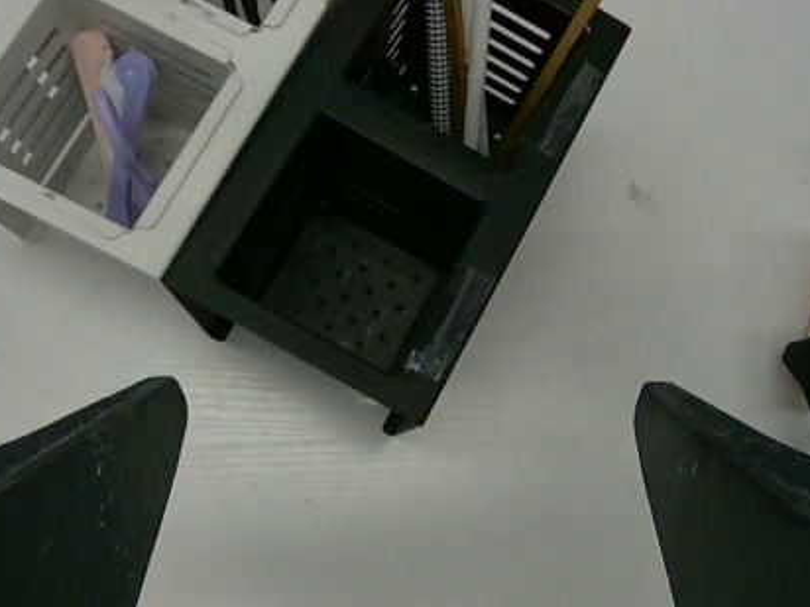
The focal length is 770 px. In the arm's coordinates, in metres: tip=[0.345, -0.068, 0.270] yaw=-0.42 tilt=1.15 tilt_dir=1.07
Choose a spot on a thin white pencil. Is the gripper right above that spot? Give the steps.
Thin white pencil: at (474, 107)
Where the gripper would land: (345, 464)
Offset right in the image: about 0.048 m
Offset up in the image: about 0.156 m
Image right, in the arm's axes = (cos(yaw), sin(yaw)) = (cos(-0.42), sin(-0.42)) = (0.913, -0.408)
Image up, in the arm's axes = (-sin(yaw), cos(yaw)) = (0.408, 0.913)
Move = offset right * image right + offset up * image up = 0.048 * (0.913, -0.408) + 0.156 * (0.408, 0.913) = (0.107, 0.123) m
Goal = tip + move = (0.345, -0.068) + (0.107, 0.123) = (0.452, 0.055) m
Length of the move = sqrt(0.107^2 + 0.123^2) = 0.163 m
Lined up (within 0.02 m)? 0.163 >= 0.02, so no
